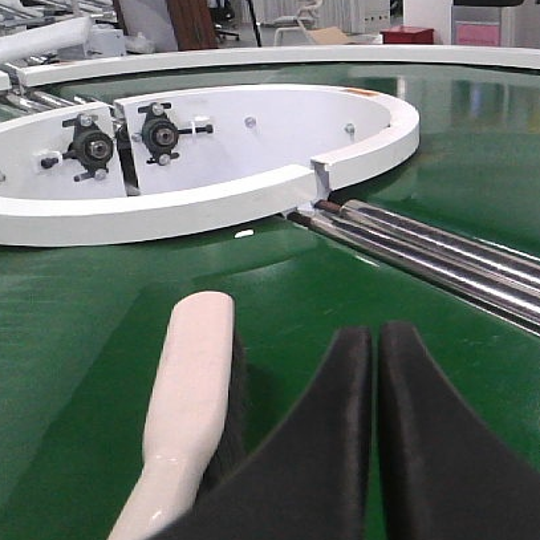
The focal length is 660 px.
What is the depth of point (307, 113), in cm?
112.1
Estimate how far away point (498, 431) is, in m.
0.361
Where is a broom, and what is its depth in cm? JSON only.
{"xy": [190, 396], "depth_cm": 31.0}
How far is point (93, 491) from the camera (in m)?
0.337
